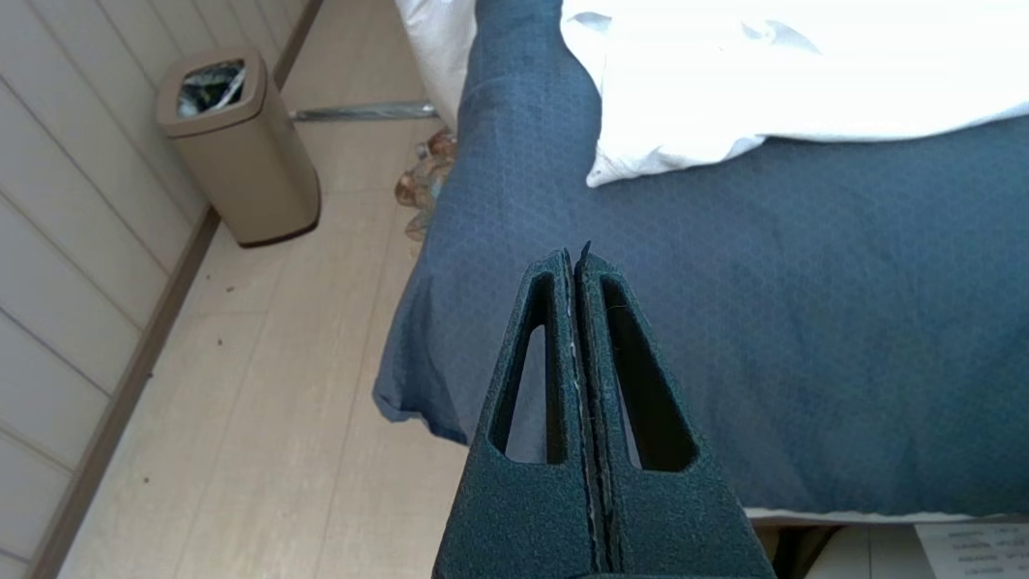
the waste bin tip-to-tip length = 415 mm
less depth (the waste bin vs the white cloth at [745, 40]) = The white cloth
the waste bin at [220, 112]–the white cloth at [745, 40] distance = 1054 mm
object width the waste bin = 219 mm
